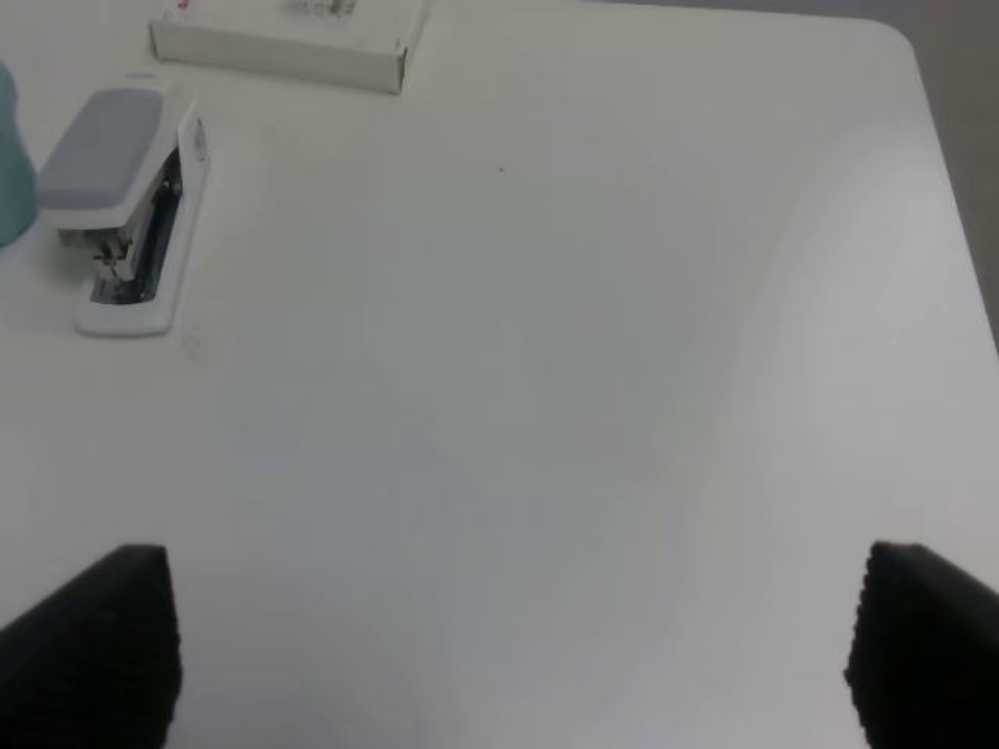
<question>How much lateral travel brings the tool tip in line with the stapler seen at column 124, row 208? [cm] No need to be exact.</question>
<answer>16 centimeters to the left</answer>
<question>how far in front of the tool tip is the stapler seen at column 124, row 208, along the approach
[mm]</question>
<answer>307 millimeters</answer>
